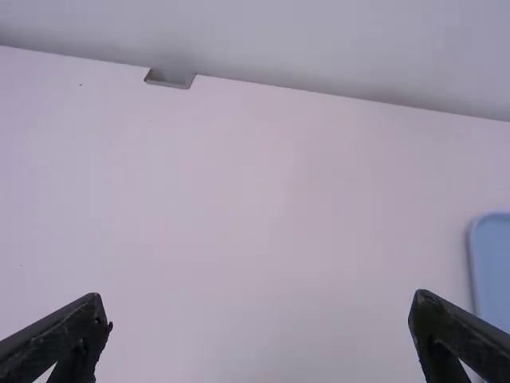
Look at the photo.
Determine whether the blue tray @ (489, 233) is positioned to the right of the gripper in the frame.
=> yes
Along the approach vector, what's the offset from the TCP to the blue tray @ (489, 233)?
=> 178 millimetres
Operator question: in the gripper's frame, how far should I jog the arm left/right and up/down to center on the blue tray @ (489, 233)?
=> 219 millimetres to the right, then 87 millimetres down
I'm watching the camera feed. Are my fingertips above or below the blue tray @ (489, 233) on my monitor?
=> below
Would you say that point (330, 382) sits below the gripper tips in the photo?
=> yes
